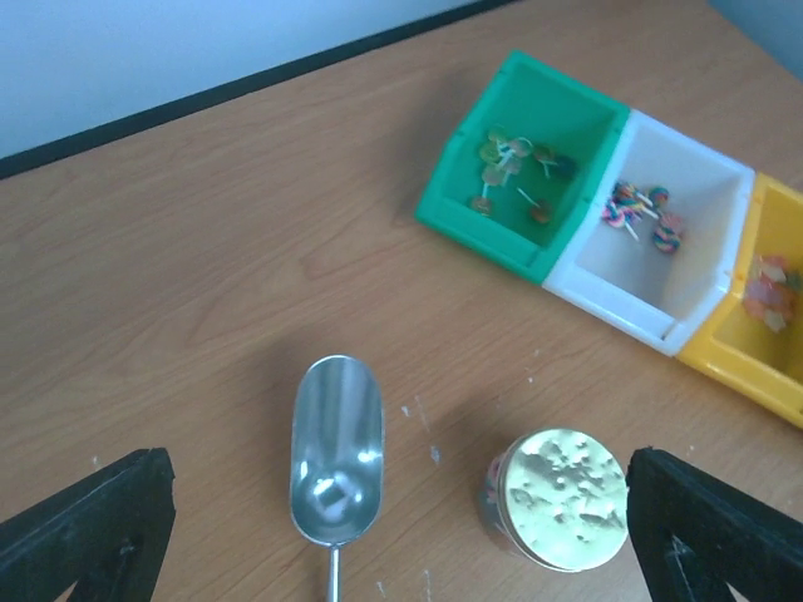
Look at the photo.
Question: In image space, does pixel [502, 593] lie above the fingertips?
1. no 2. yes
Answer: 1.

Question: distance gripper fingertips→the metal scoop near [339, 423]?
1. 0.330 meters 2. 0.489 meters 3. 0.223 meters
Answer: 3.

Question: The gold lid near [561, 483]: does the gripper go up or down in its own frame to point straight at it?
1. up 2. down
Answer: 2.

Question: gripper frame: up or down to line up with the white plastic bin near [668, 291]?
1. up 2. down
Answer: 2.

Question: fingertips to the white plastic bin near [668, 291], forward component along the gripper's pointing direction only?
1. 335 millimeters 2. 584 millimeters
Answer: 1.

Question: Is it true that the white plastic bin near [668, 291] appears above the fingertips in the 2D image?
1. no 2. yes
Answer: 2.

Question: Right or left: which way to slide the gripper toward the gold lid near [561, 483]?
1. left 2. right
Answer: 2.

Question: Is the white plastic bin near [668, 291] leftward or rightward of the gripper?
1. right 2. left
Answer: 1.

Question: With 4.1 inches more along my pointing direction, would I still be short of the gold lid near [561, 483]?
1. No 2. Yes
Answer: 2.

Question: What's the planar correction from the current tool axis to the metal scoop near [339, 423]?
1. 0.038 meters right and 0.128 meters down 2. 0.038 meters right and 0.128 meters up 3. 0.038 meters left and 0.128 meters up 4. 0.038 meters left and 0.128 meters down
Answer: 4.

